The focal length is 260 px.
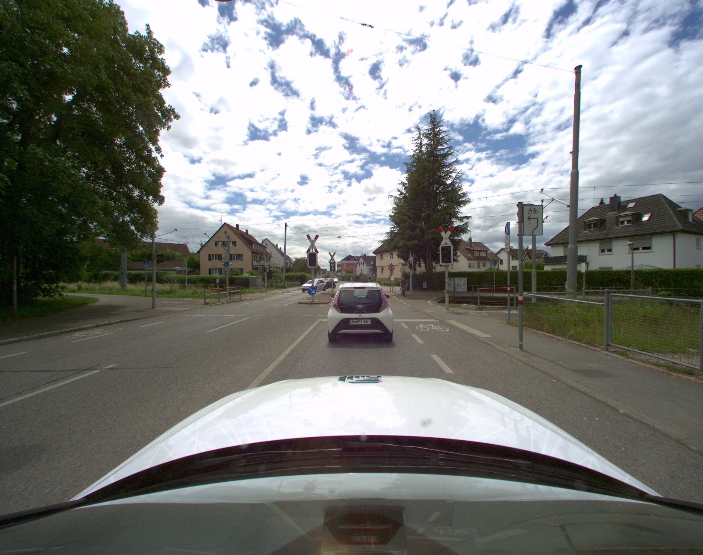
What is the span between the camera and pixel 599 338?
568 centimetres

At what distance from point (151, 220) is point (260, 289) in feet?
62.8

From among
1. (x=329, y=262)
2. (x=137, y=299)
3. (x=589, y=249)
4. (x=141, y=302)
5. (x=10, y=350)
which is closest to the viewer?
(x=10, y=350)

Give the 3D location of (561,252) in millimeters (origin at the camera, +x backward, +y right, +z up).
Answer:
(-34883, 27226, 2999)

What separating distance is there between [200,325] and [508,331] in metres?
9.97

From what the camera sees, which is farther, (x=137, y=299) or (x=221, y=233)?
(x=221, y=233)

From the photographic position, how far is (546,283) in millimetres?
22921

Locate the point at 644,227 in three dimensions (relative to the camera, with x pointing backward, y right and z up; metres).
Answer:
(-27.84, 30.47, 5.09)

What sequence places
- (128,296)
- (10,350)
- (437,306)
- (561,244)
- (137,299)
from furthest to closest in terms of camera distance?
1. (561,244)
2. (128,296)
3. (137,299)
4. (437,306)
5. (10,350)

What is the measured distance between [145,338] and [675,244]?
41695 millimetres

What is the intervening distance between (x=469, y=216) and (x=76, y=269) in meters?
30.6

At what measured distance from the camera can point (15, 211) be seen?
840 centimetres

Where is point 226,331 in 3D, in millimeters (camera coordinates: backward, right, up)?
(-7854, -3865, -1644)

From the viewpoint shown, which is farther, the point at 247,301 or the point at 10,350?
the point at 247,301

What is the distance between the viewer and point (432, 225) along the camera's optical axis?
25972mm

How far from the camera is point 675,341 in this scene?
205 inches

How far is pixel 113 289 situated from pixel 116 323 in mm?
21622

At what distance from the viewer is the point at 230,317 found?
433 inches

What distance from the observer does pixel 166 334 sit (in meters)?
7.71

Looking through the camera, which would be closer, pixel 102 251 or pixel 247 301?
pixel 247 301

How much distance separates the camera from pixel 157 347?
6248 millimetres

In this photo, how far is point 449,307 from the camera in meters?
15.2

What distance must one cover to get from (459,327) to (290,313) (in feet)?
23.5
